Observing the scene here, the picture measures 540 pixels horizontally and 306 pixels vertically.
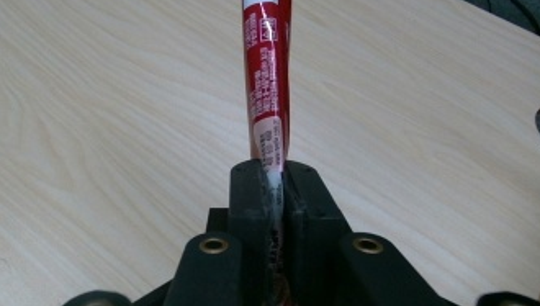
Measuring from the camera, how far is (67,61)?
0.287 metres

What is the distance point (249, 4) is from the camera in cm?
12.1

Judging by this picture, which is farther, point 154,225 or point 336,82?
point 336,82

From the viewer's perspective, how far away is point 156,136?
10.26 inches

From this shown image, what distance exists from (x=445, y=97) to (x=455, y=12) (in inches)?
4.10

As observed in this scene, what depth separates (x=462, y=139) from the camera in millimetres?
281

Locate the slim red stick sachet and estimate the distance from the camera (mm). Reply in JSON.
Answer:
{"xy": [265, 67], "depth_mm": 113}

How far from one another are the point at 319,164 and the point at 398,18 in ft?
0.567

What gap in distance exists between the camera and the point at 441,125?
0.286 m

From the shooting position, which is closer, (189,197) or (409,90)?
(189,197)

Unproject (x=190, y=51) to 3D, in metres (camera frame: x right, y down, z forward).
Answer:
(-0.068, -0.087, 0.302)

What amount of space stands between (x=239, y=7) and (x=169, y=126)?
14.0 cm

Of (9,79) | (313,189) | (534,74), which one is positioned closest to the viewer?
(313,189)

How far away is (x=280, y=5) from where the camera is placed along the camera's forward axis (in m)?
0.120

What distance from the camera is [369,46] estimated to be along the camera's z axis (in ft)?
1.048

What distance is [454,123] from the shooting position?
0.288 metres

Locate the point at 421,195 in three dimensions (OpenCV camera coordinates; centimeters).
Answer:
(10.5, 3.0, 25.6)

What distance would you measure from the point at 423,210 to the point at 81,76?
0.281 m
